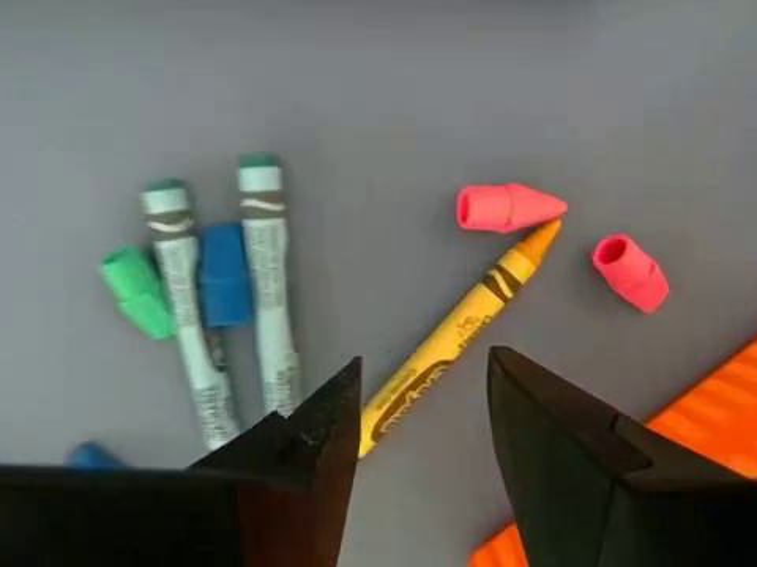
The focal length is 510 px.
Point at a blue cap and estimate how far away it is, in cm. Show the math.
Location: (224, 274)
Endpoints: (218, 225), (228, 324)
Size in pixels = √((228 - 218)² + (324 - 225)²) = 100 px
Actual size ≈ 2.4 cm
Depth = focal length × actual size / size in pixels = 510 × 2.4 / 100 = 12.2 cm
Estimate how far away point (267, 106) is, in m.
0.12
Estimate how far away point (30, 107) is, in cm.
11.6
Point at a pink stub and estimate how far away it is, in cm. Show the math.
Location: (626, 266)
Endpoints: (614, 290), (648, 256)
Size in pixels = √((648 - 614)² + (290 - 256)²) = 48 px
Actual size ≈ 1.1 cm
Depth = focal length × actual size / size in pixels = 510 × 1.1 / 48 = 11.7 cm
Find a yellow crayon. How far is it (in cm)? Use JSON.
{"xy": [514, 268], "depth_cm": 12.3}
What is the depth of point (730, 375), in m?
0.13
